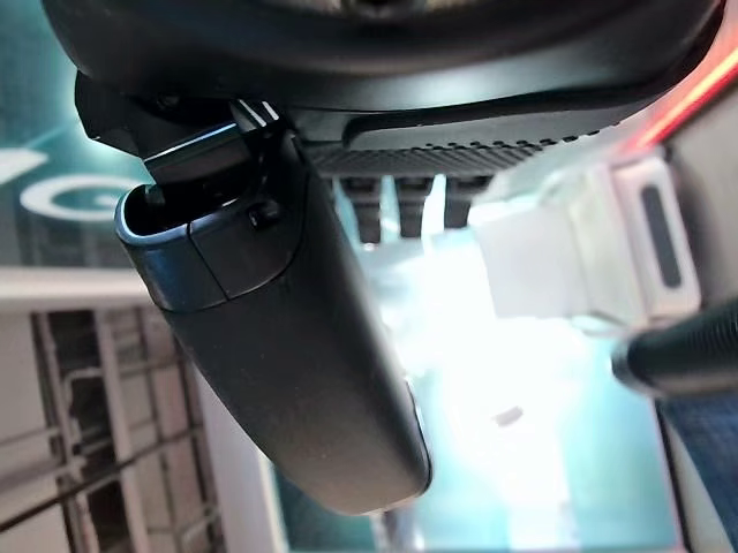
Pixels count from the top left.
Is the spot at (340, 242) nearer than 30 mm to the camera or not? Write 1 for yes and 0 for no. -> 0
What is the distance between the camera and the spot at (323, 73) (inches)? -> Approximately 1.9 in.
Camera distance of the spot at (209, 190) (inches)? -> Approximately 2.2 in.
